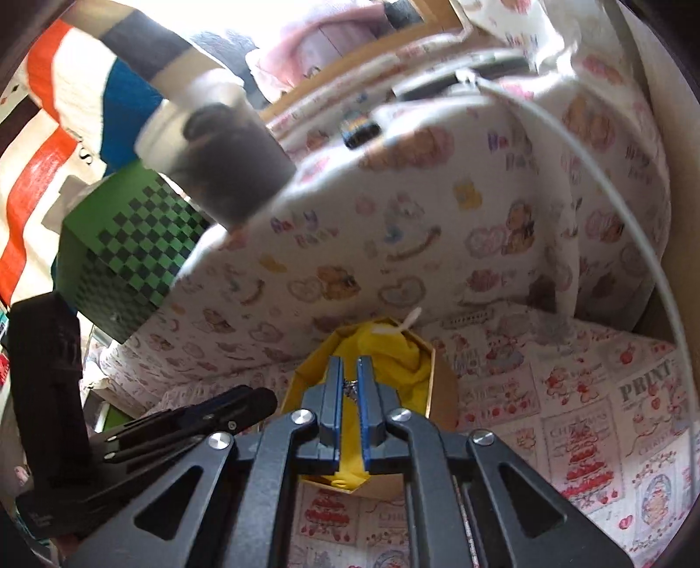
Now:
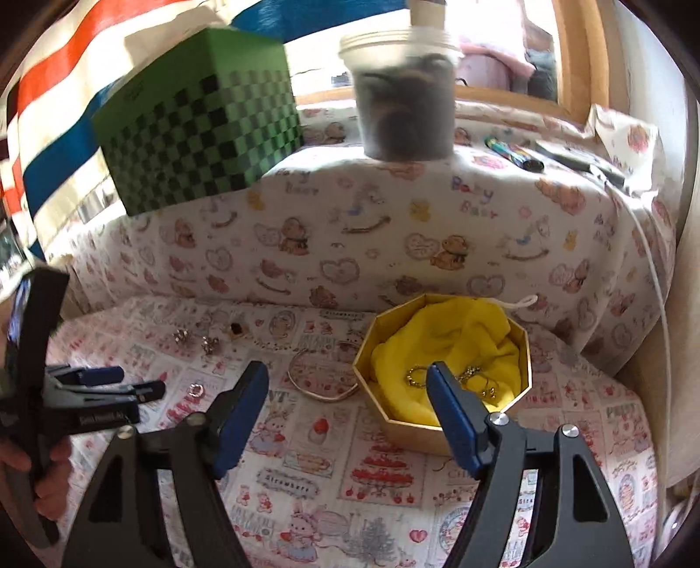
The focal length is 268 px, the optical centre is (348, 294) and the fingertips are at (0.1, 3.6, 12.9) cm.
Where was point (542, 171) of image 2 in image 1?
[376, 136]
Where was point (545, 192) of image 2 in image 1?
[378, 165]
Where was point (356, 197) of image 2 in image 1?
[226, 277]
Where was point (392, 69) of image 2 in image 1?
[180, 153]
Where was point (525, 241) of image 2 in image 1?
[396, 235]
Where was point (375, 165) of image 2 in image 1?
[217, 248]
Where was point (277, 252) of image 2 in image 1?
[218, 335]
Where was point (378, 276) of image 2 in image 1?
[296, 325]
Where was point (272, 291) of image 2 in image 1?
[241, 360]
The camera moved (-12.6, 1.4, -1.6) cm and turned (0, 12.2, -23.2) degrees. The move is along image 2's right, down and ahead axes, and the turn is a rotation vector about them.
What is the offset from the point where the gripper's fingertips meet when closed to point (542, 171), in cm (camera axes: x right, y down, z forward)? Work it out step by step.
Match in image 1: (376, 136)
Lens distortion: too large to triangulate
Depth ≈ 14.7 cm
Right of the camera ≈ 14.7 cm
Down from the camera ≈ -9.3 cm
Offset = (right, down, depth) - fingertips = (14.7, -9.3, 14.7) - (0.1, 3.6, 12.9) = (14.6, -12.9, 1.8) cm
Would closing now pinch that exact spot? no
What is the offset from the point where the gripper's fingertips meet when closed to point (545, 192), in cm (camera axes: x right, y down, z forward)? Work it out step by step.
Match in image 1: (378, 165)
Lens distortion: too large to triangulate
Depth ≈ 14.1 cm
Right of the camera ≈ 14.0 cm
Down from the camera ≈ -7.3 cm
Offset = (right, down, depth) - fingertips = (14.0, -7.3, 14.1) - (0.1, 3.6, 12.9) = (13.9, -10.9, 1.2) cm
Would closing now pinch that exact spot? no
